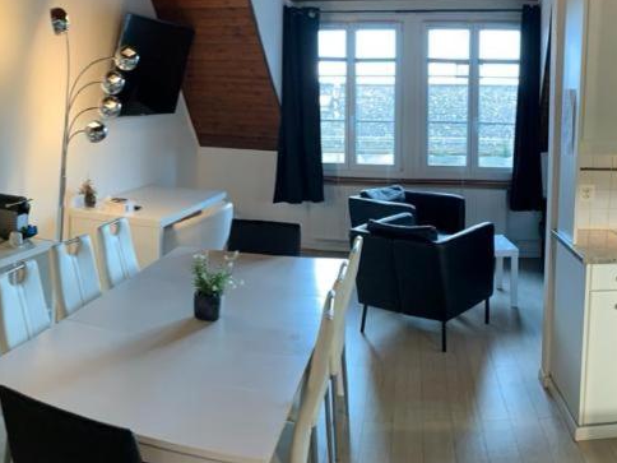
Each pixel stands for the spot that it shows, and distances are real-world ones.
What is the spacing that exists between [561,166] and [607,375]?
1123 millimetres

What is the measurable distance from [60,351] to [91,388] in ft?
1.11

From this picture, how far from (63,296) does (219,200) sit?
3.41 m

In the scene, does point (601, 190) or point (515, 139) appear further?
point (515, 139)

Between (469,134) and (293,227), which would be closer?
(293,227)

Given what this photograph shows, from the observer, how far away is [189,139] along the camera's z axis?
7581 mm

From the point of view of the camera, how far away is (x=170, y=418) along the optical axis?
221cm

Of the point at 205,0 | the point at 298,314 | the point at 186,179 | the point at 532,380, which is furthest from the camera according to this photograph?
the point at 186,179

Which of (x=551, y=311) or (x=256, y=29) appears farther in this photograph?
(x=256, y=29)

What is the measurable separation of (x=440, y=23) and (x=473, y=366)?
3.90 metres

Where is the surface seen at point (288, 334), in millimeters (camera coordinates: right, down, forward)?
(-78, 384, 2977)

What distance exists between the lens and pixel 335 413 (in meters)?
4.04

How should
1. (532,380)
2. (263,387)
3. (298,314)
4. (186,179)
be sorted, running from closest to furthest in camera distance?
(263,387) → (298,314) → (532,380) → (186,179)

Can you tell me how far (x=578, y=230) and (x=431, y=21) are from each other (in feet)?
12.9

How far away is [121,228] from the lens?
4016mm

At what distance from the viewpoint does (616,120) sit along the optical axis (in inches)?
154

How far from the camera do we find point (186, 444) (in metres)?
2.08

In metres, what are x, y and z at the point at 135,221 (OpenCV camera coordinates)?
(-1.19, -0.07, 5.36)

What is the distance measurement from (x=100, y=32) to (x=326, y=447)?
3.50 m

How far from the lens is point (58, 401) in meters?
2.29

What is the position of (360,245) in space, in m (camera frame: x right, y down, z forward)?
(0.22, 0.06, 3.58)

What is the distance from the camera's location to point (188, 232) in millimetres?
5592

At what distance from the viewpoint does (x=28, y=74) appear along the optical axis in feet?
15.6
